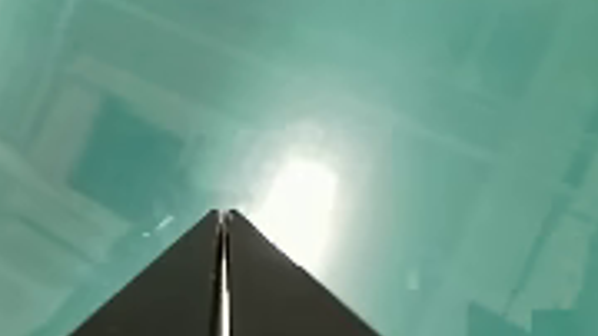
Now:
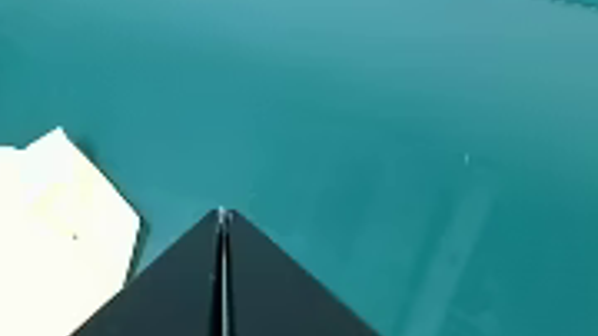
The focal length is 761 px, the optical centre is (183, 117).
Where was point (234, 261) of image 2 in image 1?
on the gripper
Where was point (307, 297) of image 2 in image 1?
on the gripper
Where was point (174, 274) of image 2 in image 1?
on the gripper
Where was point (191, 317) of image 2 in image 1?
on the gripper
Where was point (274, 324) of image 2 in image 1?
on the gripper
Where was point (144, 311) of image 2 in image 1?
on the gripper
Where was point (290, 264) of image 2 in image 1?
on the gripper
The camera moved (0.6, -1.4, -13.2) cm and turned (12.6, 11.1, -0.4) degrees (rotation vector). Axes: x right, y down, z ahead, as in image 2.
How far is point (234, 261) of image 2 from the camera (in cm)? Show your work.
Match in image 1: it moves with the camera, so can't triangulate
Depth ≈ 13.9 cm
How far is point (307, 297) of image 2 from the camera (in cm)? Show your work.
Match in image 1: it moves with the camera, so can't triangulate
Depth ≈ 12.1 cm
